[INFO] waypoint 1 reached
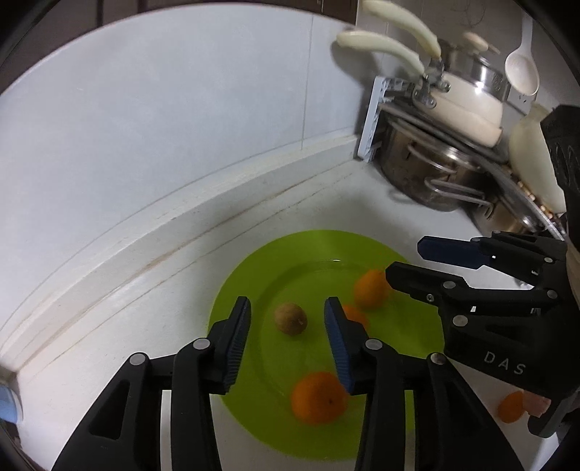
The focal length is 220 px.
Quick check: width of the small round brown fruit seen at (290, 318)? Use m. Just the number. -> 0.027
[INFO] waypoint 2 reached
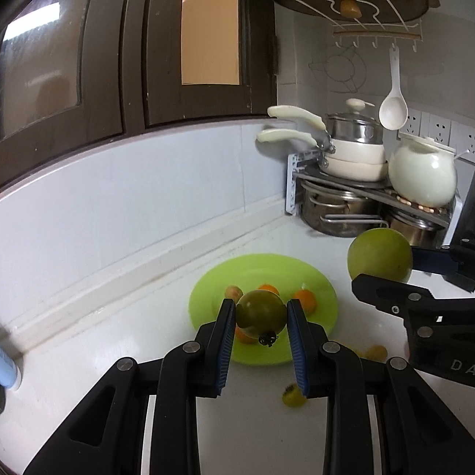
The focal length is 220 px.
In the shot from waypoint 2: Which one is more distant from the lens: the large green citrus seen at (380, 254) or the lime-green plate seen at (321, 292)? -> lime-green plate
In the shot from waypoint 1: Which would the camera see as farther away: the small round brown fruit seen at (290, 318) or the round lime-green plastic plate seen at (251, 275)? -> round lime-green plastic plate
